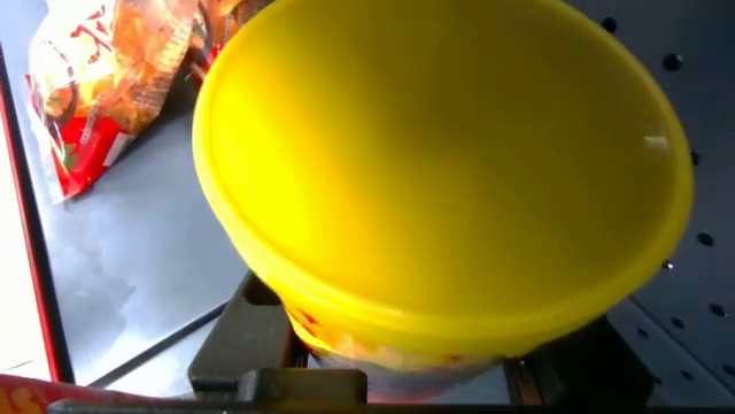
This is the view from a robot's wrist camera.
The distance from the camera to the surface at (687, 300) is 6.9 in.
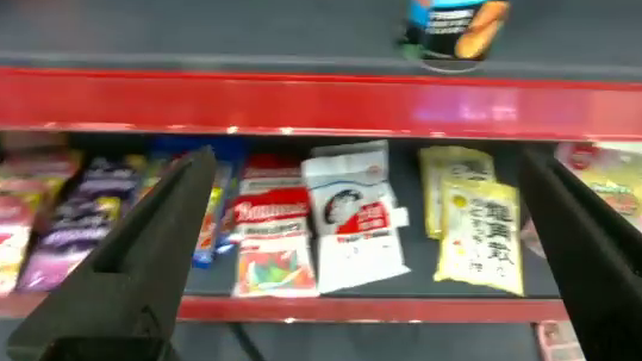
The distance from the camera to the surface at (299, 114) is 10.1 in.
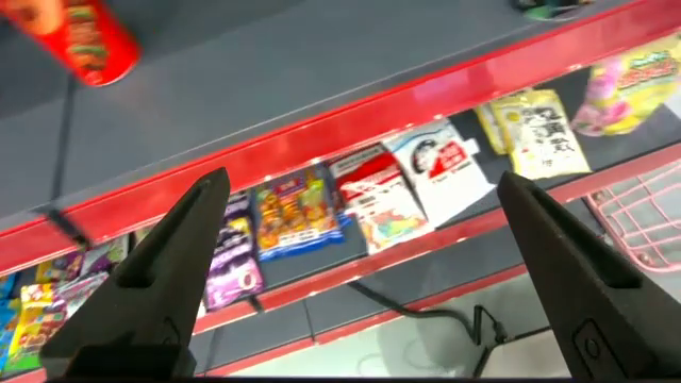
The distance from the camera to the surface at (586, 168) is 25.4 in.
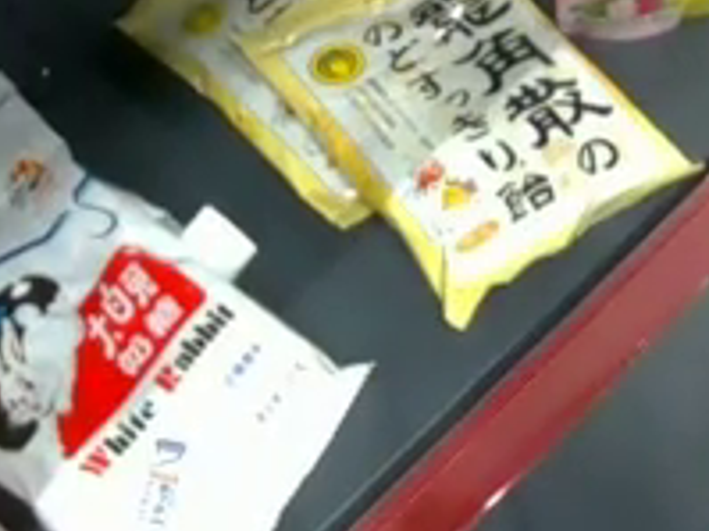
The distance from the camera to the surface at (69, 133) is 23.5 in.
